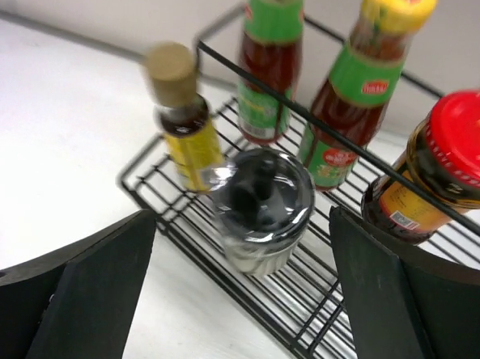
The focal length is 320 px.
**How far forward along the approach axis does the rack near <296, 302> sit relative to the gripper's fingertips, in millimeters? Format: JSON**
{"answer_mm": 49}

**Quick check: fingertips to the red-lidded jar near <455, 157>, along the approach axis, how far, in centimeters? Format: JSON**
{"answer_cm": 3.5}

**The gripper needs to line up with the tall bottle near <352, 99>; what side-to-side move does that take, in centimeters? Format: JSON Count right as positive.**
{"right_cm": 6.6}

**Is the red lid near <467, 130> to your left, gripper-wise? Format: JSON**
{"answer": false}

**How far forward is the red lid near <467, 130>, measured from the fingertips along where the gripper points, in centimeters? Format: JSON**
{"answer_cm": 5.0}

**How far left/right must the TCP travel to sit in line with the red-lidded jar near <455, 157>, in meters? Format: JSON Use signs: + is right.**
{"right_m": 0.114}

